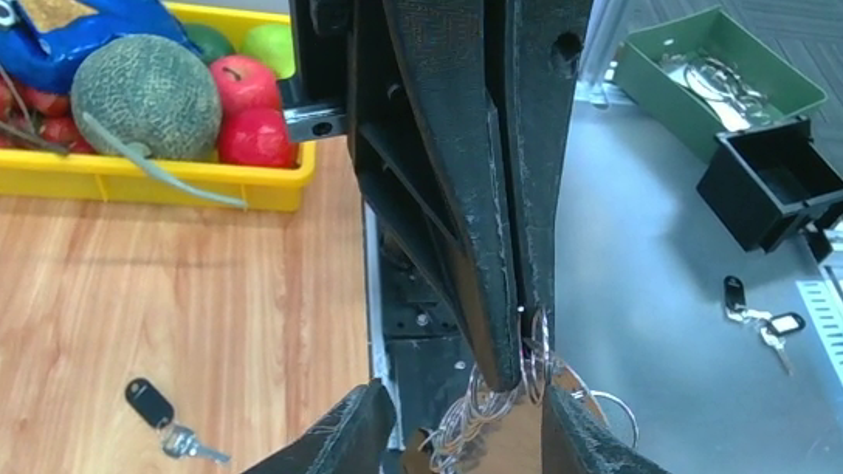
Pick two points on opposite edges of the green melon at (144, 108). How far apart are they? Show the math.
Physical size ≈ 10.2 cm
Edge pixels: (141, 155), (151, 36)
Size in the image = √((151 - 141)² + (155 - 36)²) = 119 px
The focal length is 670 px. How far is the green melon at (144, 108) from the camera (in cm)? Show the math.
Depth = focal length × physical size / size in the image = 670 × 10.2 / 119 = 57.4 cm
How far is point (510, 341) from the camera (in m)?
0.167
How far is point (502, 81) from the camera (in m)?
0.146
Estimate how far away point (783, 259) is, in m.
0.752
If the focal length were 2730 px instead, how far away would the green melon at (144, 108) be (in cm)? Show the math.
Depth = focal length × physical size / size in the image = 2730 × 10.2 / 119 = 234.0 cm
